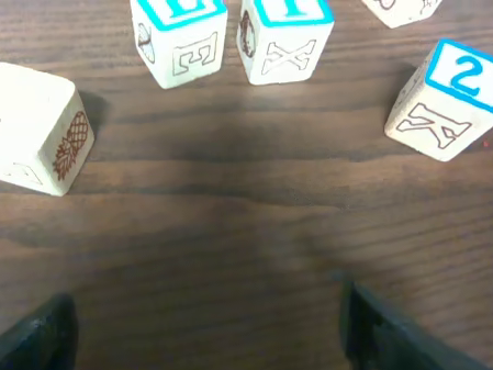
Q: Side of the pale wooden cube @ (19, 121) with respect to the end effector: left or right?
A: left
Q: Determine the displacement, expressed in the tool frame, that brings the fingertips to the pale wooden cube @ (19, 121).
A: 5.7cm left; 4.7cm up; 3.6cm forward
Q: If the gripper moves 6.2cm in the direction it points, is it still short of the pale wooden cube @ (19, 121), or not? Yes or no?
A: No
